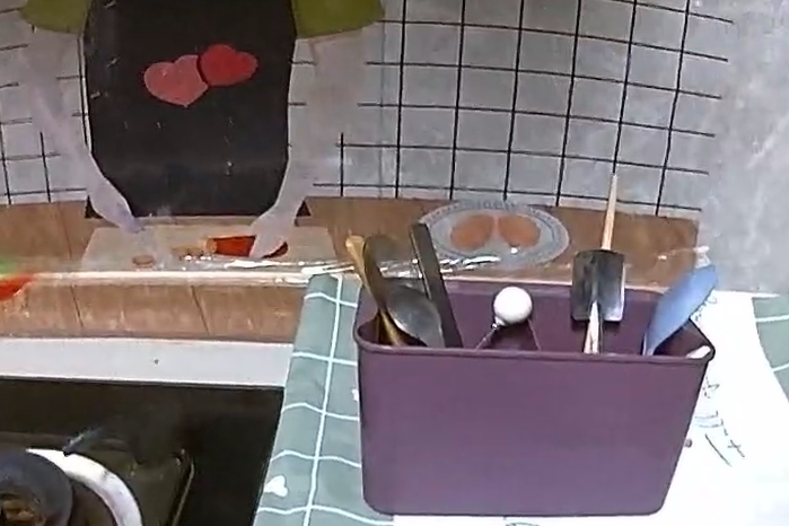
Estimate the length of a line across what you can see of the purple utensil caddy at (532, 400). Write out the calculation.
Actual span ≈ 17.9 cm
Edge pixels: (359, 400), (695, 400)
Apparent span = 695 − 359 = 336 px
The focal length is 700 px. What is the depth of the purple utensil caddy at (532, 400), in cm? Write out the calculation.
Depth = focal length × actual span ÷ apparent span = 700 × 17.9 ÷ 336 = 37.3 cm
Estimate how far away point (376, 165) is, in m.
0.493
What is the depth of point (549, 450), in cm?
36.5
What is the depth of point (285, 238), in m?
0.521
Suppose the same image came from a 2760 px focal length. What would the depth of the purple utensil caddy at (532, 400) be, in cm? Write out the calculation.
Depth = focal length × actual span ÷ apparent span = 2760 × 17.9 ÷ 336 = 147.0 cm
